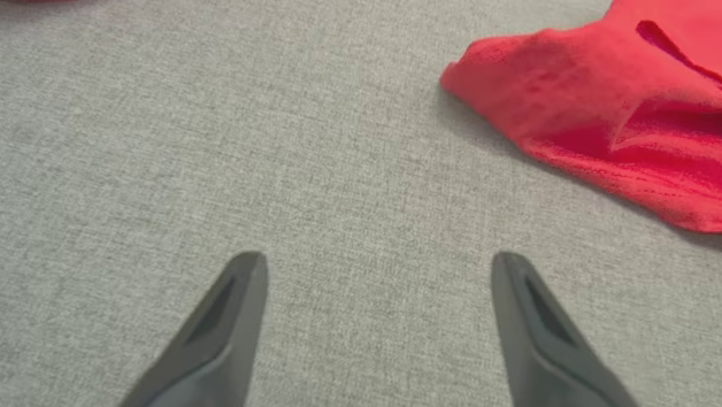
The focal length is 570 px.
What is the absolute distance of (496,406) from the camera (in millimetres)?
149

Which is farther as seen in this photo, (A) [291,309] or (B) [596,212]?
(B) [596,212]

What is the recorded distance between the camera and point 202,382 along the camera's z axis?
7.8 centimetres

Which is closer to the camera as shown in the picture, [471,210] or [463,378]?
[463,378]

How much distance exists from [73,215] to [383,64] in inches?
5.26

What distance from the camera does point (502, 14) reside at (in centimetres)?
29.1

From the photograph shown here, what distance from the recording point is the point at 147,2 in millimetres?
239

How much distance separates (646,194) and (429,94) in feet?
0.296

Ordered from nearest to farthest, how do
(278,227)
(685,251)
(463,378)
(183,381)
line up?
(183,381), (463,378), (278,227), (685,251)

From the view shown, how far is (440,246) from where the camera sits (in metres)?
0.180

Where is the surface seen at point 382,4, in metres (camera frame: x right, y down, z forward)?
(0.010, -0.095, 0.274)

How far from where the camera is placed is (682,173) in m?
0.207

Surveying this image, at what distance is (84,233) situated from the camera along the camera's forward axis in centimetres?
16.2

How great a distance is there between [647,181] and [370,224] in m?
0.106

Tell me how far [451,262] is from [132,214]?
98 mm

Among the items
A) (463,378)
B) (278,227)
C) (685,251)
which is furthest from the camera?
(685,251)

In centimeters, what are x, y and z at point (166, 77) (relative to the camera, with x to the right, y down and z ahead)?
(-7.1, -4.6, 20.9)

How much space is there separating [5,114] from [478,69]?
16.3cm

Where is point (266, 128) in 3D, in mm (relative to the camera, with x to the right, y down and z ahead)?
(-33, -26, 201)

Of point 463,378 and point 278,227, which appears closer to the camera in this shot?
point 463,378

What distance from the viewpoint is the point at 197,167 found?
0.602 ft

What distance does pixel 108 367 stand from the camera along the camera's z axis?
0.458 feet

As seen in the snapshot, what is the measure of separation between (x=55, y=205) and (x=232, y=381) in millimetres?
112
